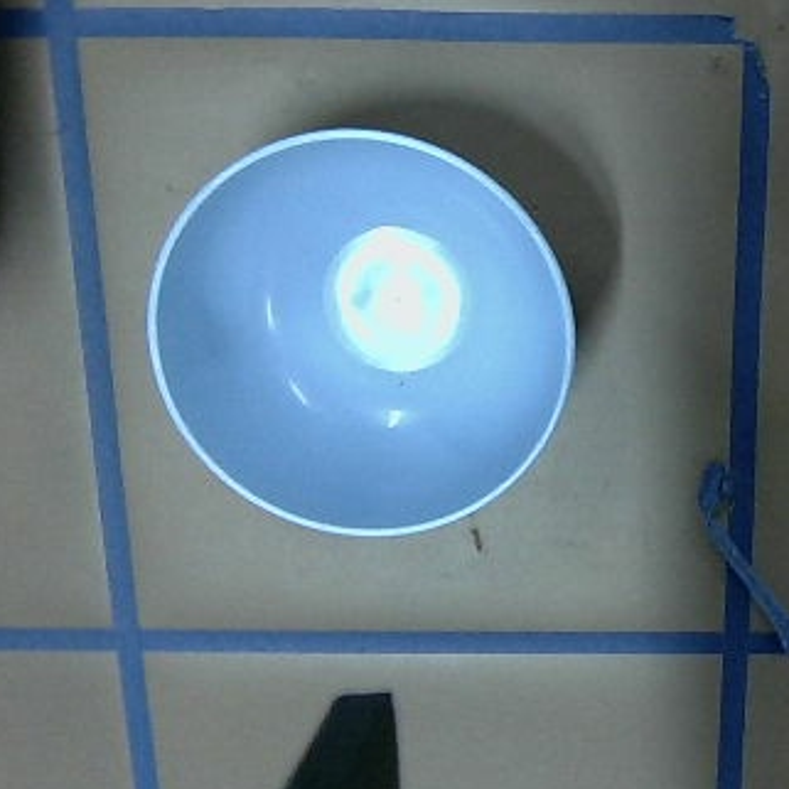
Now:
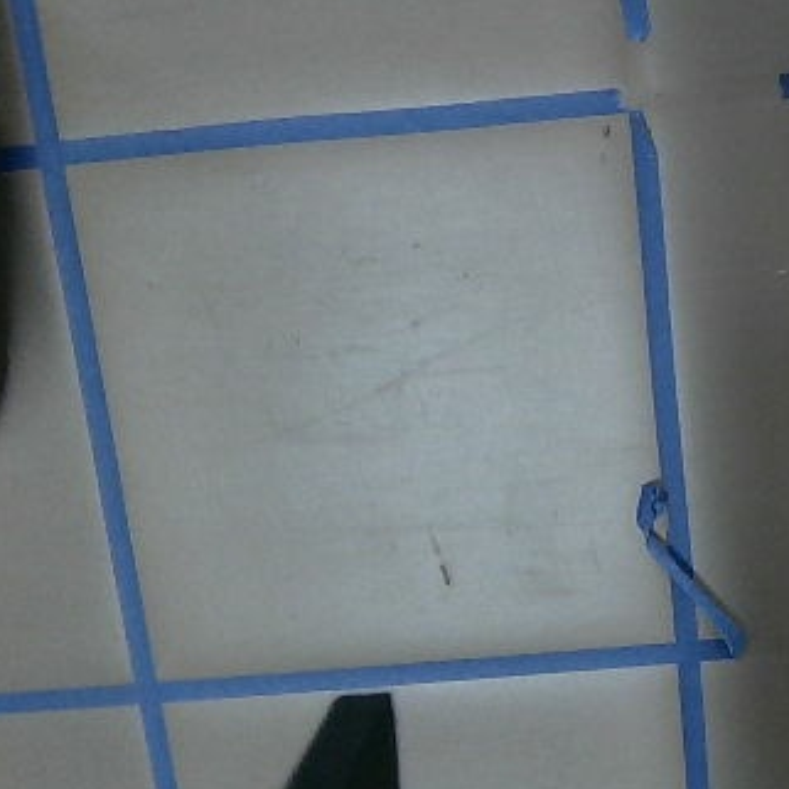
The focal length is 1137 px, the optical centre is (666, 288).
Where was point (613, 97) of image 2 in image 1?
[727, 24]
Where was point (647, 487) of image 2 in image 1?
[713, 464]
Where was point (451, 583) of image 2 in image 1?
[482, 549]
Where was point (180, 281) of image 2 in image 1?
[204, 186]
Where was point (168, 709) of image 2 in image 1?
[150, 659]
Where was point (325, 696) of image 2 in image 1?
[328, 666]
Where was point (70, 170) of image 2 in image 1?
[83, 44]
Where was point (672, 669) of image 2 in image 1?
[716, 660]
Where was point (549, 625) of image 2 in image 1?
[586, 603]
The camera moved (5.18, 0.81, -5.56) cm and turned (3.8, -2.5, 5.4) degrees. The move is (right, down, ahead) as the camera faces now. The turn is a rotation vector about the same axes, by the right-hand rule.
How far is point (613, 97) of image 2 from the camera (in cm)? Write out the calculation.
Same point in image 1: (727, 24)
Lens distortion: small
With the camera's turn undone = (727, 24) rotated by (-3.8, 2.5, -5.4) degrees = (754, 95)
Disparity in x = 754 − 613 = 141 px
Pixels from centre = 754 − 666 = 88 px
Depth = (focal length × move right − pixels from centre × move ahead) ÷ disparity = (1137 × 5.18 − 88 × (-5.56)) ÷ 141 = (5889.66 − (-489.28)) ÷ 141 = 6378.94 ÷ 141 = 45.2 cm
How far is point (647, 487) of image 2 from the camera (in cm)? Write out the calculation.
Same point in image 1: (713, 464)
Lens distortion: small
With the camera's turn undone = (713, 464) rotated by (-3.8, 2.5, -5.4) degrees = (784, 535)
Disparity in x = 784 − 647 = 137 px
Pixels from centre = 784 − 666 = 118 px
Depth = (focal length × move right − pixels from centre × move ahead) ÷ disparity = (1137 × 5.18 − 118 × (-5.56)) ÷ 137 = (5889.66 − (-656.08)) ÷ 137 = 6545.74 ÷ 137 = 47.8 cm
